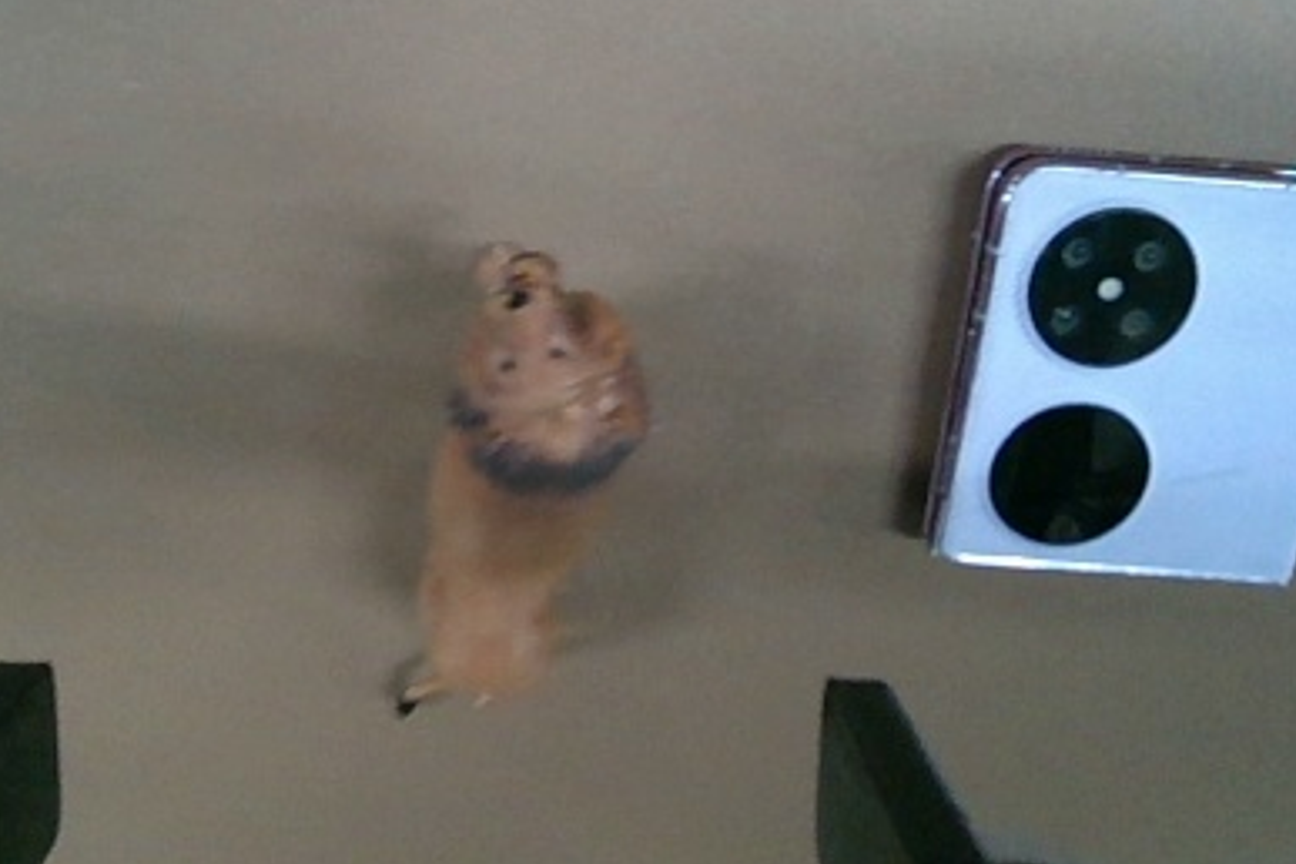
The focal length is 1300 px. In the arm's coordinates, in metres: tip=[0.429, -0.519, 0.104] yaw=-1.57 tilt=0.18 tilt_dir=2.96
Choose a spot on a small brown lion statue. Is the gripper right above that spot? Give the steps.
Small brown lion statue: at (530, 483)
Going straight down, the gripper lands at: (473, 530)
Offset right in the picture ≈ 0.011 m
Offset up in the picture ≈ 0.018 m
Picture right, in the arm's axes = (cos(yaw), sin(yaw)) = (cos(-1.57), sin(-1.57)) = (0.001, -1.000)
Picture up, in the arm's axes = (-sin(yaw), cos(yaw)) = (1.000, 0.001)
Move = offset right · picture right + offset up · picture up = 0.011 · (0.001, -1.000) + 0.018 · (1.000, 0.001) = (0.018, -0.011) m
New position = tip + move = (0.429, -0.519) + (0.018, -0.011) = (0.447, -0.530) m
Distance to move = √(0.018² + (-0.011)²) = 0.021 m
Lined up (within 0.02 m)? 0.021 ≥ 0.02, so no
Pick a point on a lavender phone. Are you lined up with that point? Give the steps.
Lavender phone: at (1163, 366)
Going straight down, the gripper lands at: (473, 530)
Offset right in the picture ≈ 0.129 m
Offset up in the picture ≈ 0.017 m
Picture right, in the arm's axes = (cos(yaw), sin(yaw)) = (cos(-1.57), sin(-1.57)) = (0.001, -1.000)
Picture up, in the arm's axes = (-sin(yaw), cos(yaw)) = (1.000, 0.001)
Move = offset right · picture right + offset up · picture up = 0.129 · (0.001, -1.000) + 0.017 · (1.000, 0.001) = (0.017, -0.129) m
New position = tip + move = (0.429, -0.519) + (0.017, -0.129) = (0.446, -0.648) m
Distance to move = √(0.017² + (-0.129)²) = 0.130 m
Lined up (within 0.02 m)? 0.130 ≥ 0.02, so no
